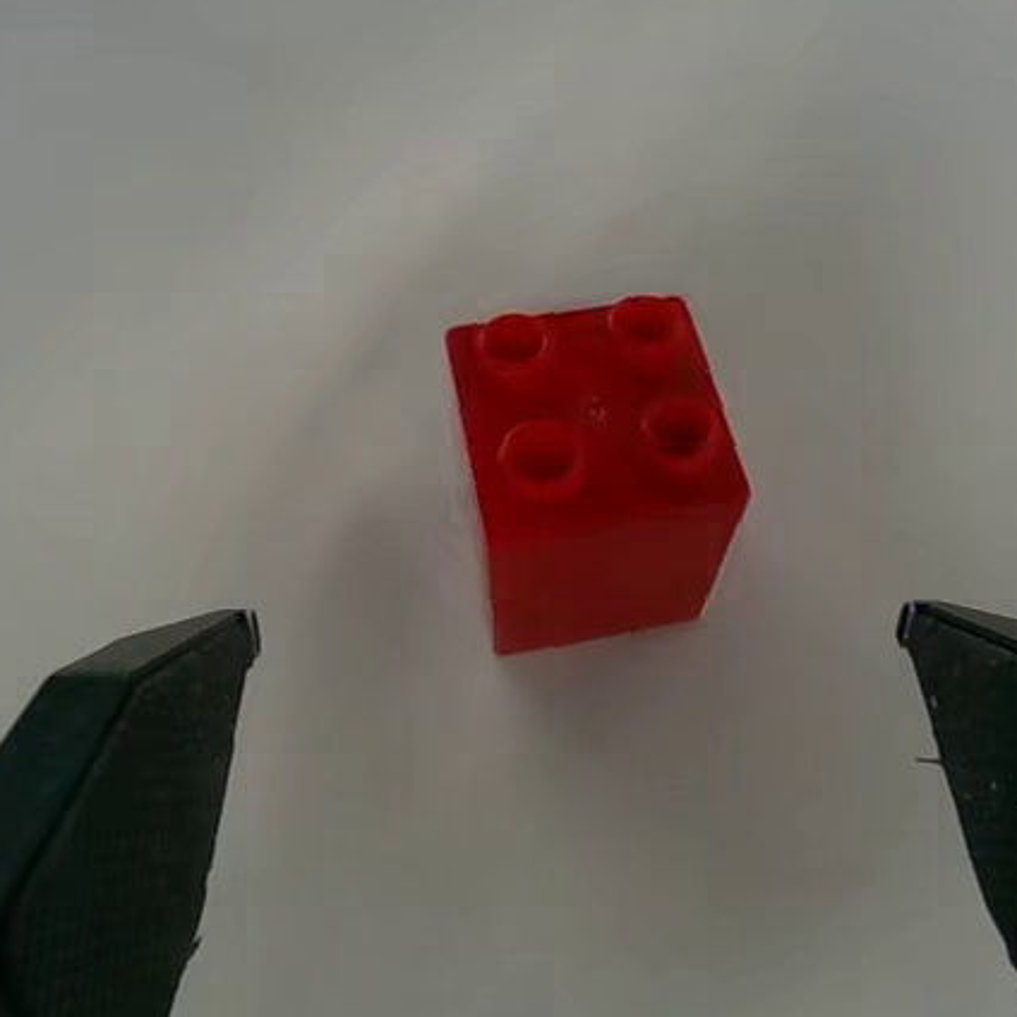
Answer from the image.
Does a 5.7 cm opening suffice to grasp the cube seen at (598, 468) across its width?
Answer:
Yes
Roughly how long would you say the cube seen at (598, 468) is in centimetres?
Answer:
Roughly 4.5 cm
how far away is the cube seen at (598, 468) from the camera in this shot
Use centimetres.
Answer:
Roughly 11.3 cm
